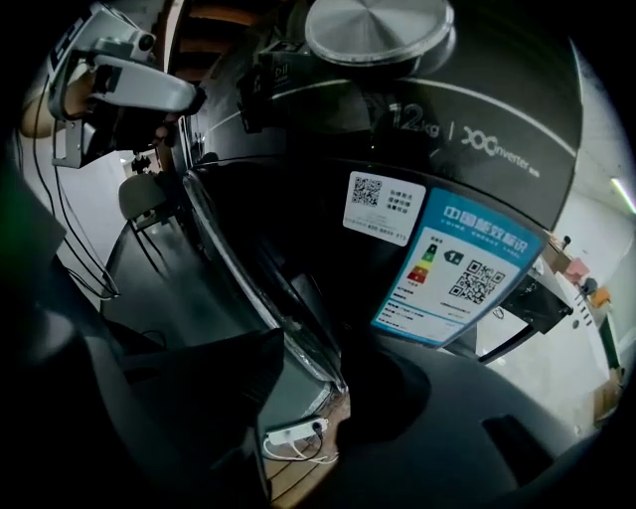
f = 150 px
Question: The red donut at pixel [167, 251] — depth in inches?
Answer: not in this picture

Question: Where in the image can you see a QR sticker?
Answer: [384, 205]

